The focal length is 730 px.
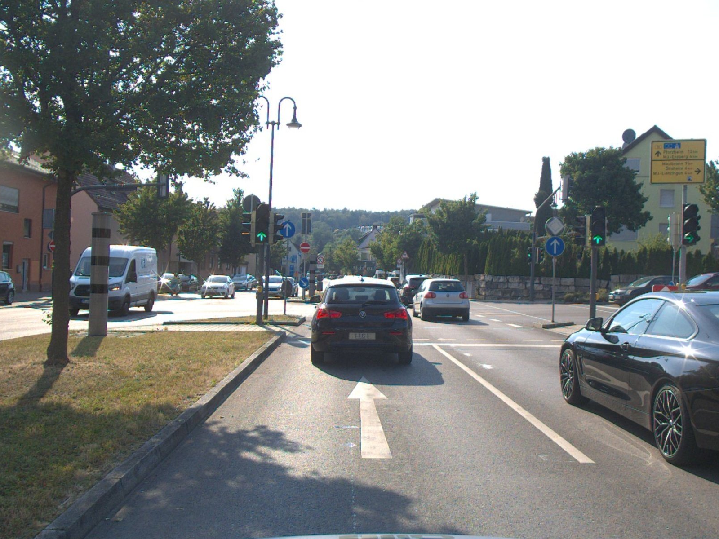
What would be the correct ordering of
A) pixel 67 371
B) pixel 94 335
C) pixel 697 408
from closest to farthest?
pixel 697 408 → pixel 67 371 → pixel 94 335

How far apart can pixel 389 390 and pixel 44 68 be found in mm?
5968

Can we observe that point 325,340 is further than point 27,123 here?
Yes

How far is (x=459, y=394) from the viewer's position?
951 centimetres

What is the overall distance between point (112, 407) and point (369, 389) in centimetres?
353

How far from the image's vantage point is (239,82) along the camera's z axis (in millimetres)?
9816

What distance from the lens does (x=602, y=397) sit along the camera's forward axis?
8.43 m

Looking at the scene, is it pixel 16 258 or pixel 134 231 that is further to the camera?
pixel 134 231

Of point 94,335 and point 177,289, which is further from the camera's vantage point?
point 177,289

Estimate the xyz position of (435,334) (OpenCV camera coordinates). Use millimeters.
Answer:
(2029, 1661, 19450)

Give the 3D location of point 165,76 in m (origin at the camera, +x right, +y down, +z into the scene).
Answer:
(-2.45, -2.33, 9.16)

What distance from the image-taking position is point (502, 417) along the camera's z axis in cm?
791

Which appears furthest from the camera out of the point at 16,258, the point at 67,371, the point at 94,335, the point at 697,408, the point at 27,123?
the point at 16,258

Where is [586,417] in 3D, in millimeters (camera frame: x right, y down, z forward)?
(2484, 1549, 7966)

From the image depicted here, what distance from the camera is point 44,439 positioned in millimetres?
6134

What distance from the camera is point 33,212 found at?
145ft

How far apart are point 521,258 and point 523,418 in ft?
143

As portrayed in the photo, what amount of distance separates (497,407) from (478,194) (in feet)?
161

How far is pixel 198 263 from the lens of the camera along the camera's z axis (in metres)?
70.9

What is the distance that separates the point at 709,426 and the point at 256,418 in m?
4.40

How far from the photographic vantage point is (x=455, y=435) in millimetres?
7038

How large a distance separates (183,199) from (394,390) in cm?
4806

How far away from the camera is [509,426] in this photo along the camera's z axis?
24.3 ft
